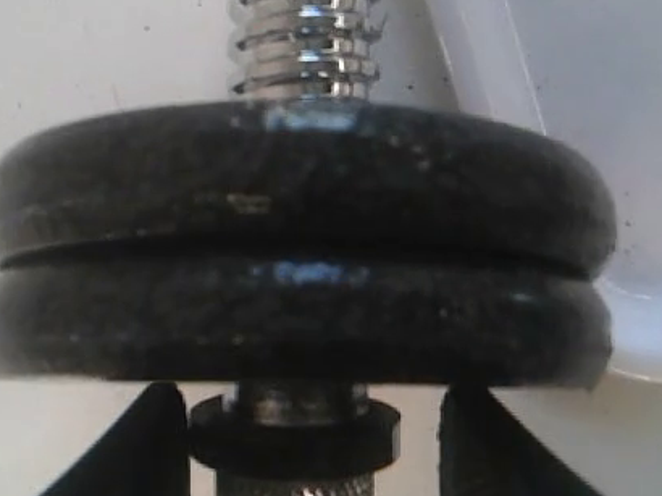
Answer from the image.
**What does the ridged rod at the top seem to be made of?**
Shiny metal

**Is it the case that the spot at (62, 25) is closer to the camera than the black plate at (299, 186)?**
No

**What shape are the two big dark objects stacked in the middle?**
They are thick round discs with rounded edges.

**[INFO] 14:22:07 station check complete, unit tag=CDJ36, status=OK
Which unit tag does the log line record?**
The log line records the unit tag CDJ36.

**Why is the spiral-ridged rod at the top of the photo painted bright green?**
It isn't green; it's shiny silver.

